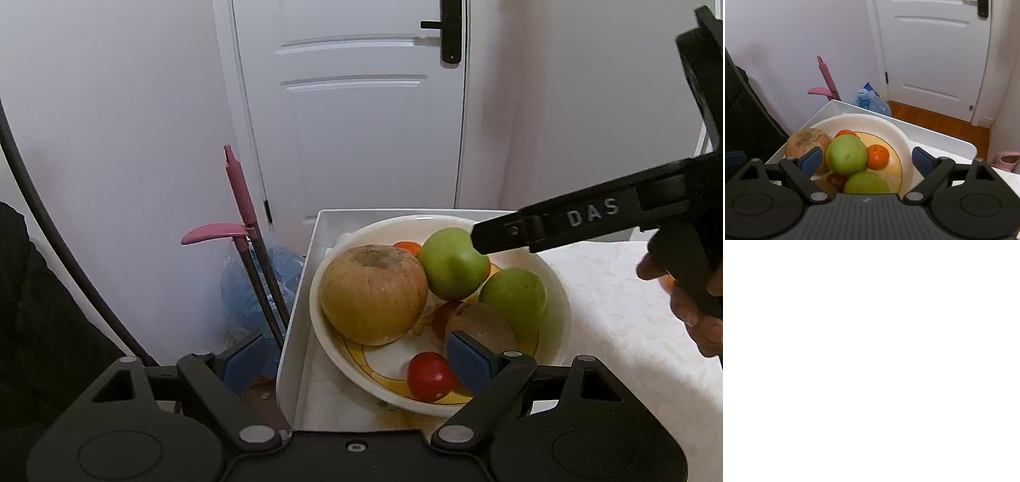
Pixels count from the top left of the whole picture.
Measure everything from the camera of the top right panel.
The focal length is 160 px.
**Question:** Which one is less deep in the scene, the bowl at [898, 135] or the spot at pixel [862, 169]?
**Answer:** The spot at pixel [862, 169] is nearer.

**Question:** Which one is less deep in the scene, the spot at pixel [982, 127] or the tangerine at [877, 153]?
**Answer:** The tangerine at [877, 153] is nearer.

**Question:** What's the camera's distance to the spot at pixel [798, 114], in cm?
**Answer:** Maybe 79.3 centimeters.

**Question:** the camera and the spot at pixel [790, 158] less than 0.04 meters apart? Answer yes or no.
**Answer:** no

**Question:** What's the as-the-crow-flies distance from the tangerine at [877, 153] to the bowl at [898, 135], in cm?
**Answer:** My estimate is 4.3 centimeters.

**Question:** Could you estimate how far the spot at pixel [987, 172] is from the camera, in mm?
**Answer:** About 71 millimeters from the camera.

